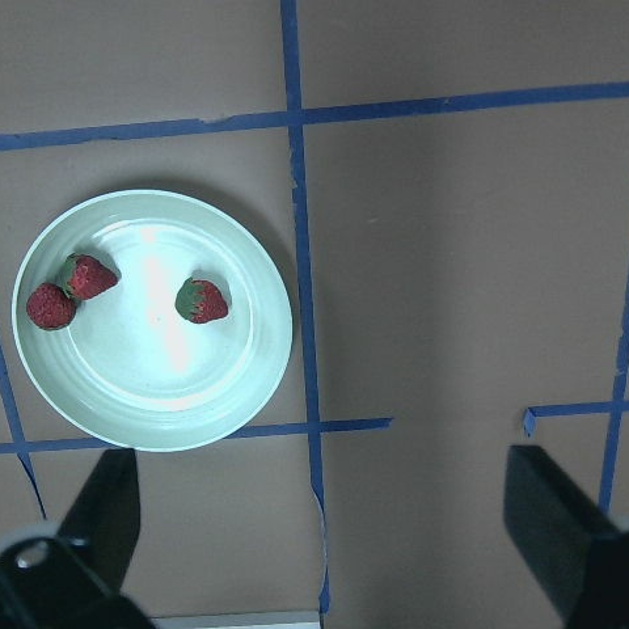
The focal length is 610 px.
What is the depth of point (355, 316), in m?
0.454
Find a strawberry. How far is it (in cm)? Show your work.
Position in the image: (201, 302)
Edge pixels: (176, 300), (224, 300)
Apparent size = 224 - 176 = 48 px
True size ≈ 3.3 cm
Distance from the camera = focal length * true size / apparent size = 610 * 3.3 / 48 = 41.9 cm
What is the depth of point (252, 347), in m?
0.452
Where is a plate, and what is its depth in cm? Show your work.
Position in the image: (139, 376)
Edge pixels: (12, 320), (291, 320)
Apparent size = 291 - 12 = 279 px
True size ≈ 19.6 cm
Distance from the camera = focal length * true size / apparent size = 610 * 19.6 / 279 = 42.9 cm
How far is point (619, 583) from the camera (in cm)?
8.9
